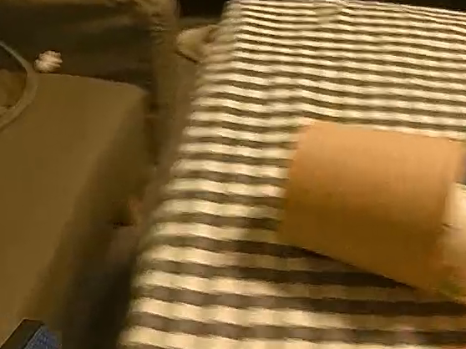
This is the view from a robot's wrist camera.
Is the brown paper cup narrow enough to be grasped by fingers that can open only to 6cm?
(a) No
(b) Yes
a
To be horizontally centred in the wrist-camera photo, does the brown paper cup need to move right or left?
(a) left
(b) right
a
